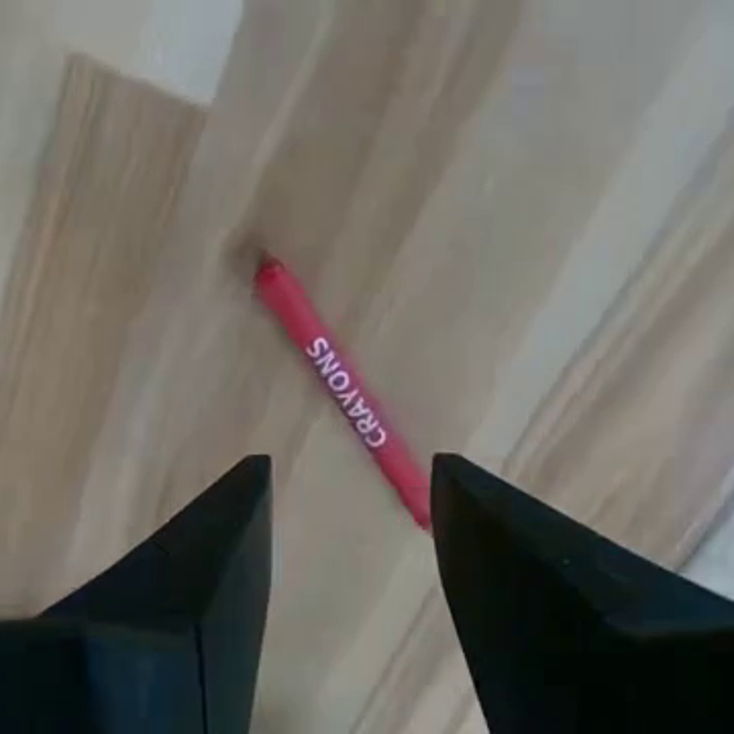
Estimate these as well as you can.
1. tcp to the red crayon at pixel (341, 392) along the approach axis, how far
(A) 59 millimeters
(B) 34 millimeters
A
